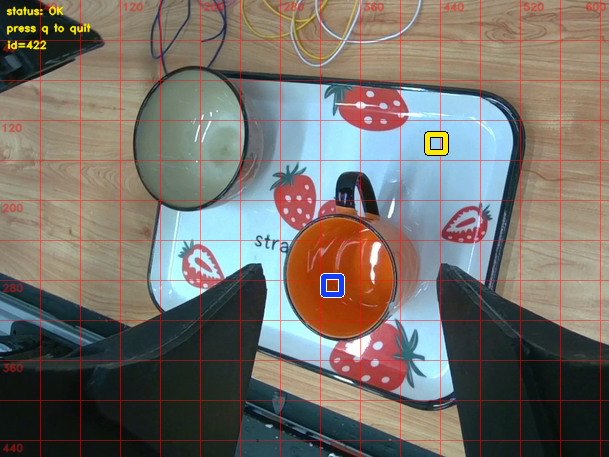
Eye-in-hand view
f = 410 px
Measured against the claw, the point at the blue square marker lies left.
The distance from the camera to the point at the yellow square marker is 0.349 m.
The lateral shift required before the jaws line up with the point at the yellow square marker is 0.073 m to the right.
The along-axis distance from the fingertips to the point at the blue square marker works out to 0.103 m.
